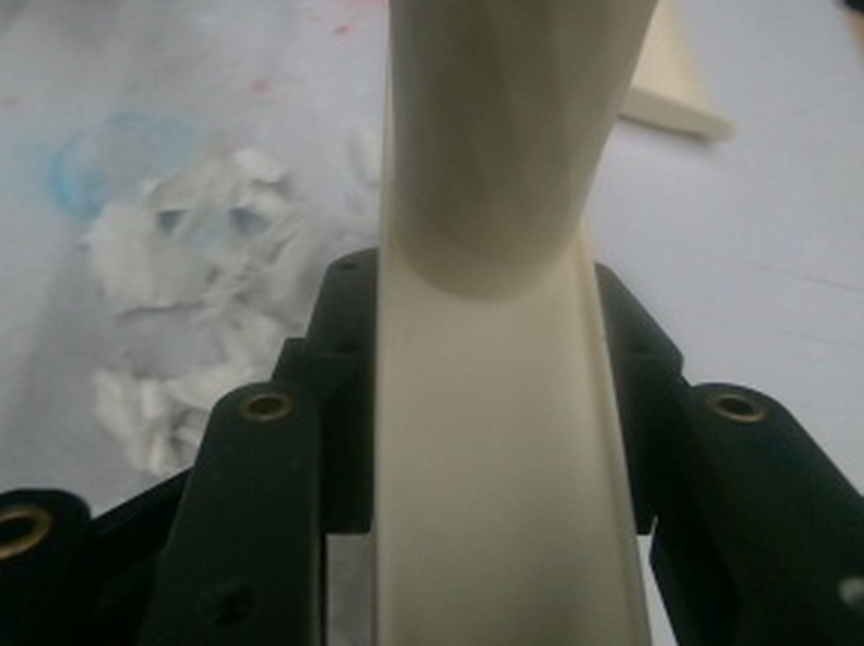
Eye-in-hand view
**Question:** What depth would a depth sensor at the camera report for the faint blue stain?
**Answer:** I'd estimate 18.4cm.

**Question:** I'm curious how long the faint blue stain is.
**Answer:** My estimate is 4.4cm.

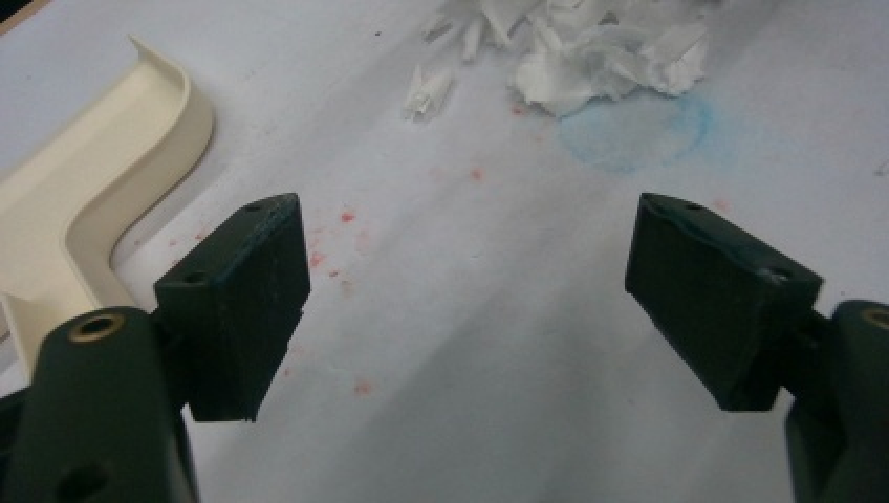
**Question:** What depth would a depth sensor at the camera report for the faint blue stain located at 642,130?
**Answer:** I'd estimate 14.2cm.

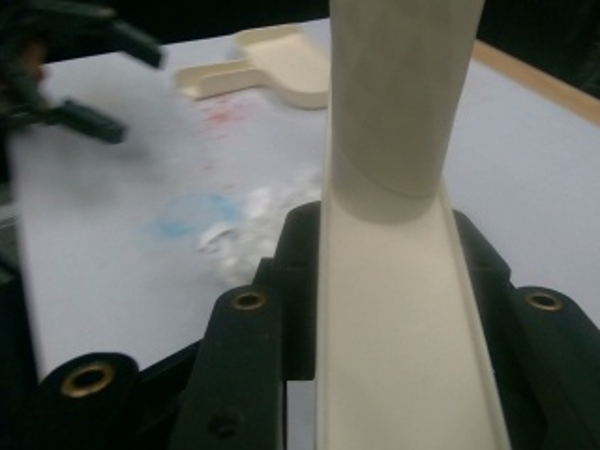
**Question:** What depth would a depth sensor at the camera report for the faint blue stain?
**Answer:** I'd estimate 29.1cm.

